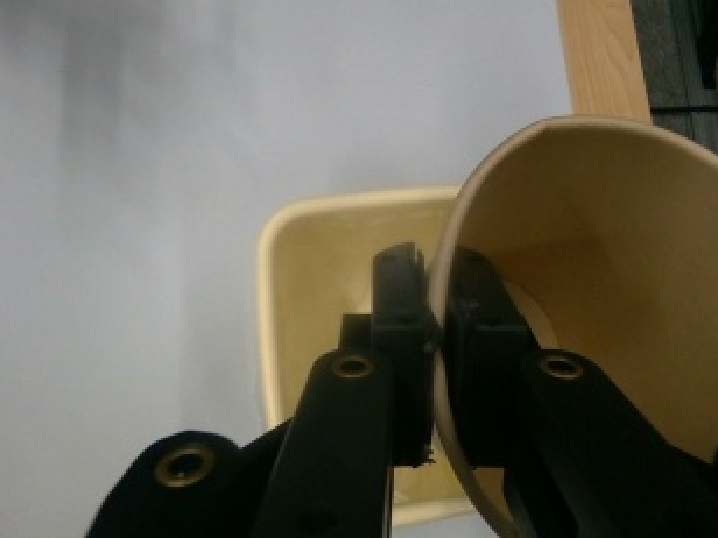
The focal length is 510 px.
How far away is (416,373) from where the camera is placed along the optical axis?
7.7cm

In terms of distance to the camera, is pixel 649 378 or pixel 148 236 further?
pixel 148 236

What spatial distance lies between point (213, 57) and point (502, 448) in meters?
0.413

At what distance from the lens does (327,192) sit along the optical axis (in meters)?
0.405

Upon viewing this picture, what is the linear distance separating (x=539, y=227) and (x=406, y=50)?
331mm

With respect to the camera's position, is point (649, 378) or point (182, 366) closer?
point (649, 378)

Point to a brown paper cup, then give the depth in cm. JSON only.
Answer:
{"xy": [656, 301], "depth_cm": 14.4}

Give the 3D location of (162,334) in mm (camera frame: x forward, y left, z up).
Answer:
(370, 141, -47)

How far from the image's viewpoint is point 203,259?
15.08 inches

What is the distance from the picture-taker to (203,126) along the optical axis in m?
0.401

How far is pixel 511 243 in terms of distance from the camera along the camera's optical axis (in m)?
0.164

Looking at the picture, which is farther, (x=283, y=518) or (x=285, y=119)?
(x=285, y=119)

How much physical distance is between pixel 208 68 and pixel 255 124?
60mm

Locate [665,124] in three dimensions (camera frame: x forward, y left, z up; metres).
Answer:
(1.201, -0.749, 0.353)

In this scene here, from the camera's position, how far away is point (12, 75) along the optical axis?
38.9 centimetres

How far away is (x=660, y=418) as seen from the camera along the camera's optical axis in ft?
0.444

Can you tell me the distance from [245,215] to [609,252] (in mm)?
293

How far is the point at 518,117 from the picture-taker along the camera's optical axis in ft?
1.442
